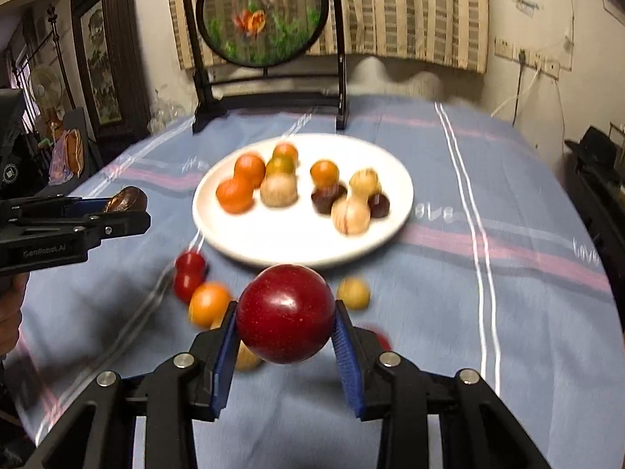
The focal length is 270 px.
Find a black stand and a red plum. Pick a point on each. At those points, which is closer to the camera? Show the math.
Black stand: pixel (263, 17), depth ≈ 43.0 cm
Red plum: pixel (286, 313), depth ≈ 9.2 cm
Compare the depths: 9.2 < 43.0
Closer: red plum
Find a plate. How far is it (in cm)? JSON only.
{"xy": [292, 243], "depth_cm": 27.6}
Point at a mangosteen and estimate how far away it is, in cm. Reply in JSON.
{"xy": [126, 201], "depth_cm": 17.9}
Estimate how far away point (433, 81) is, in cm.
87.5
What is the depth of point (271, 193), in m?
0.30
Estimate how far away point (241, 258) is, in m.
0.23
